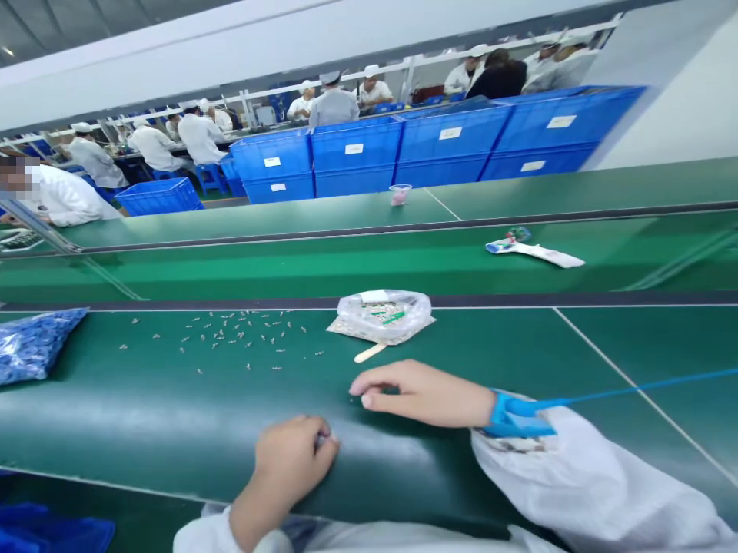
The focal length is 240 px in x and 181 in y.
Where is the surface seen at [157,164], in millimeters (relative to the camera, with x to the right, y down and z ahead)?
(-2769, -2057, 2550)

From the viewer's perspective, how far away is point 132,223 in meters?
1.09

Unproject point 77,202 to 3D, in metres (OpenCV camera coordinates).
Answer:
(-1.365, -0.487, 0.778)

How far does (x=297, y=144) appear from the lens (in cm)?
150.6

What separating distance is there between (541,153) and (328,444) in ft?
7.92

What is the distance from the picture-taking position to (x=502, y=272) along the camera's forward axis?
2.444 feet

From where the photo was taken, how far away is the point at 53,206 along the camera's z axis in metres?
0.74

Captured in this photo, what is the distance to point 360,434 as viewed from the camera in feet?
1.10

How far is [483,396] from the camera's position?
0.26 meters

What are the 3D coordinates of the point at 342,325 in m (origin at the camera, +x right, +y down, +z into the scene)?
(-0.049, 0.118, 0.447)

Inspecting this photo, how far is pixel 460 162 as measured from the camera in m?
1.93

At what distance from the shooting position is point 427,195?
1.01 metres

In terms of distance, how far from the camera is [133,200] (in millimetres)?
1461
